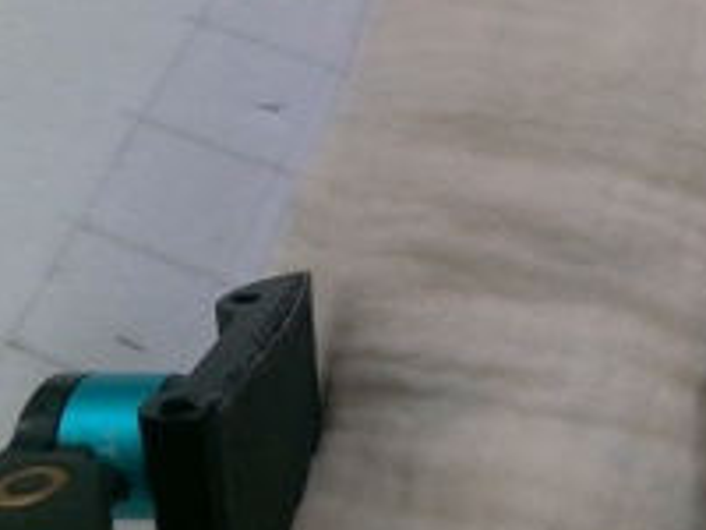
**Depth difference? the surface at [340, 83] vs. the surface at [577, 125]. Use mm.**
30 millimetres

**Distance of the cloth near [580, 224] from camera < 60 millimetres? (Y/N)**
N

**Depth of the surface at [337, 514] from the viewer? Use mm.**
88 millimetres

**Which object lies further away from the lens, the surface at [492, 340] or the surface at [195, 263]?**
the surface at [195, 263]

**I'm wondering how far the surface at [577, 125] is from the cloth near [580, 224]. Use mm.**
14 millimetres

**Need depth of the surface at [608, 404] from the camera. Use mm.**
85 millimetres

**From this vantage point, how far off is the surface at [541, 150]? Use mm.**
98 millimetres

